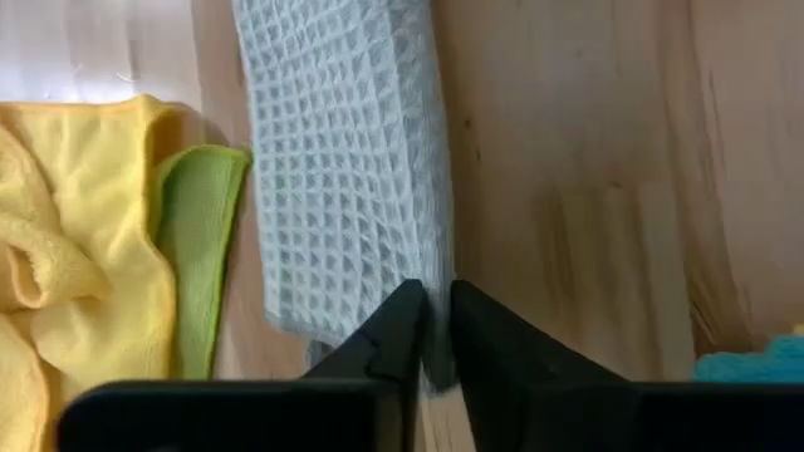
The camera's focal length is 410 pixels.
Whether the grey waffle-weave towel located at column 353, row 186 is to the gripper's right.
No
Whether the yellow towel located at column 88, row 299 is to the gripper's right.
No
tcp to the yellow towel located at column 88, row 299 along the approach axis, how far
In centimeters, please. Use a full sentence.
Measured along the approach axis, the fingertips are short of the yellow towel located at column 88, row 299 by 7.6 cm.
How far must the end effector move forward until its tips are level with the grey waffle-weave towel located at column 353, row 186 (centimeters)? Use a full sentence.
Projected onto the approach axis, the distance from the fingertips to the grey waffle-weave towel located at column 353, row 186 comes to 3.6 cm.
